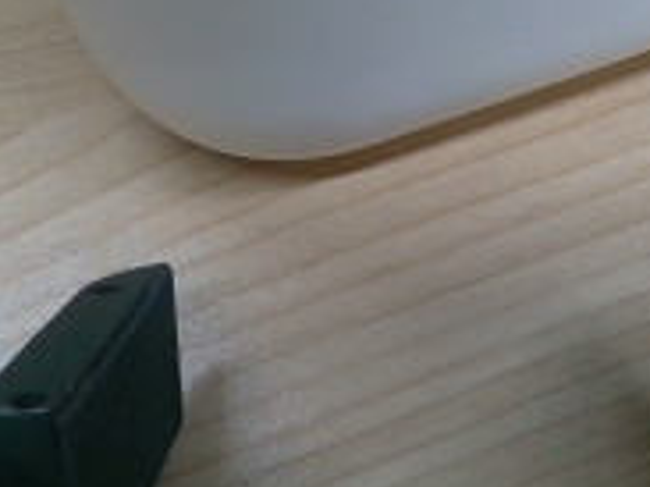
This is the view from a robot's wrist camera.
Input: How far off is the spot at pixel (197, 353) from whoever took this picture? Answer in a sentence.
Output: The spot at pixel (197, 353) appears at a camera distance of 4.6 inches.
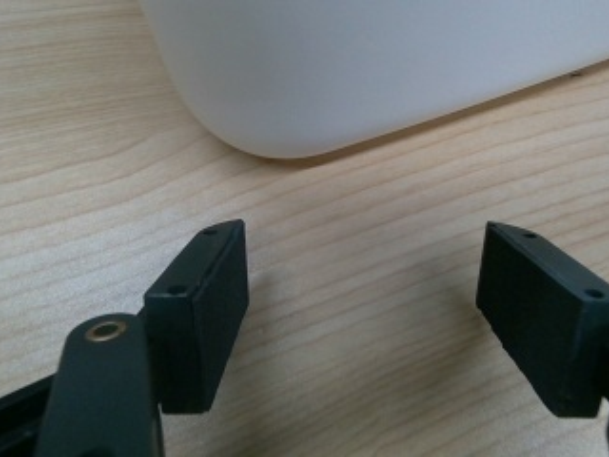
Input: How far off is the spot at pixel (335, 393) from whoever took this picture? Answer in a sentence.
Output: The spot at pixel (335, 393) appears at a camera distance of 4.0 inches.
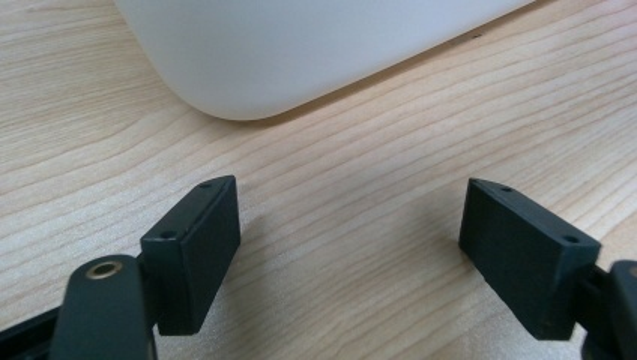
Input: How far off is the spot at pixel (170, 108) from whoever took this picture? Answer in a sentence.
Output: The spot at pixel (170, 108) appears at a camera distance of 5.3 inches.
